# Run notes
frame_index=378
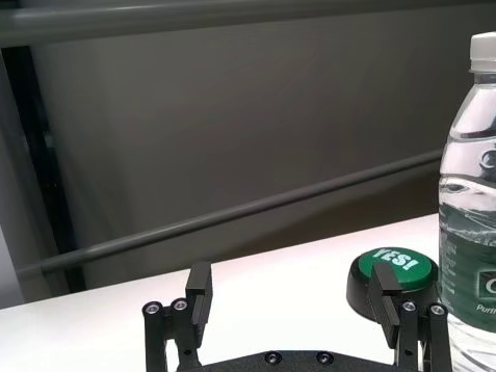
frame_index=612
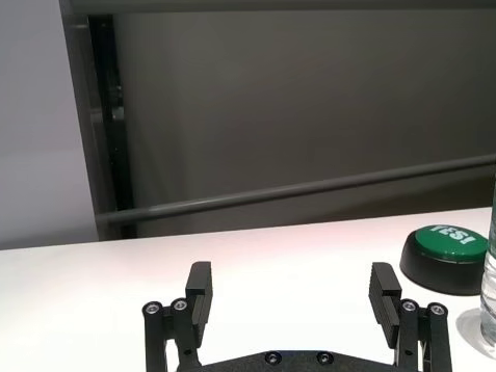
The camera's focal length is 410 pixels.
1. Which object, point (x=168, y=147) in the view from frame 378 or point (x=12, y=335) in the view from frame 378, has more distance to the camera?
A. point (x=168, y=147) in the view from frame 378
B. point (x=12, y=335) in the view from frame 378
A. point (x=168, y=147) in the view from frame 378
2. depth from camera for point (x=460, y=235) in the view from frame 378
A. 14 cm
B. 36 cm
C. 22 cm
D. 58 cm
C. 22 cm
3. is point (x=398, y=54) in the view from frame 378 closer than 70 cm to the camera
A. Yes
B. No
B. No
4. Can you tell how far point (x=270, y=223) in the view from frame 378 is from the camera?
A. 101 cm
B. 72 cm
A. 101 cm
